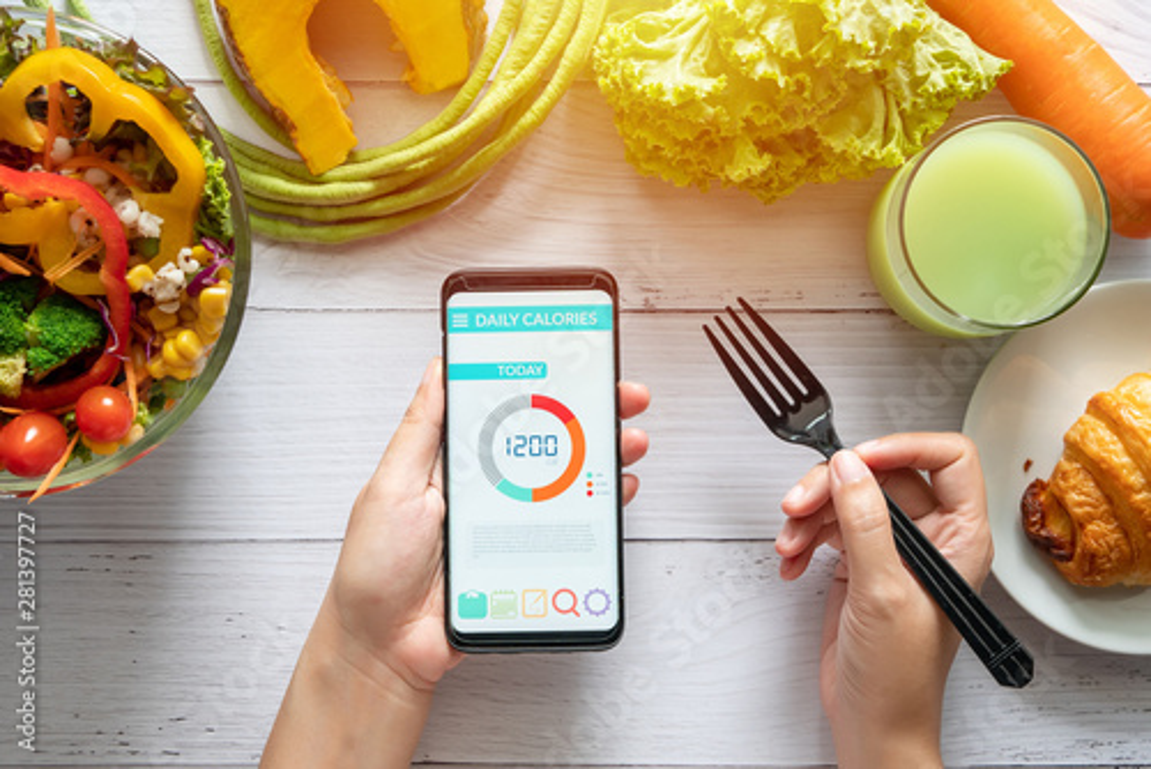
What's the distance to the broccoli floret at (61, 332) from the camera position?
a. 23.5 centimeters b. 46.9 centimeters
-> b
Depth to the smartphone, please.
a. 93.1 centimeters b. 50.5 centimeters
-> b
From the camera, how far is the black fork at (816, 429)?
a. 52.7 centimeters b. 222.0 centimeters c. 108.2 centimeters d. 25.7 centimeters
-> a
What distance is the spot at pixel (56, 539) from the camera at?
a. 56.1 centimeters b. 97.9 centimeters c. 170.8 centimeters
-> a
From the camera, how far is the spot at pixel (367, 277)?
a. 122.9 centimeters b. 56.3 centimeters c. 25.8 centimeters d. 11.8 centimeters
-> b
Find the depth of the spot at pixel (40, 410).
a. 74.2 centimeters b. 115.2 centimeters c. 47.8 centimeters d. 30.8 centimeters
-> c
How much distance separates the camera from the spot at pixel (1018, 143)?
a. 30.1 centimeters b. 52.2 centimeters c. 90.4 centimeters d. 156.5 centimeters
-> b
